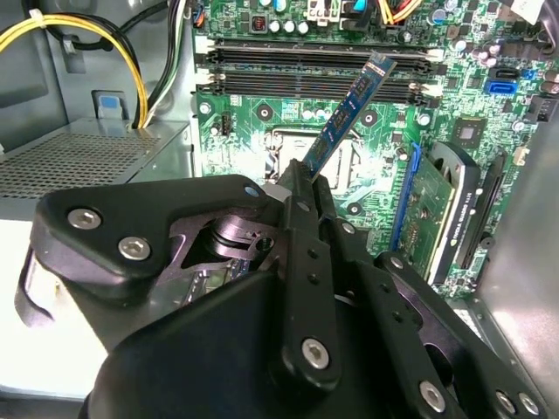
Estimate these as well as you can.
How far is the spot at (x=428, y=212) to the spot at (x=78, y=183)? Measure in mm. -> 204 mm
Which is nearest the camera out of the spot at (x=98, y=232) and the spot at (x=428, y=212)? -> the spot at (x=98, y=232)
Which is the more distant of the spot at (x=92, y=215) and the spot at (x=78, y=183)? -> the spot at (x=78, y=183)
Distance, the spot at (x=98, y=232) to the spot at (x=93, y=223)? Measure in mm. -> 3 mm
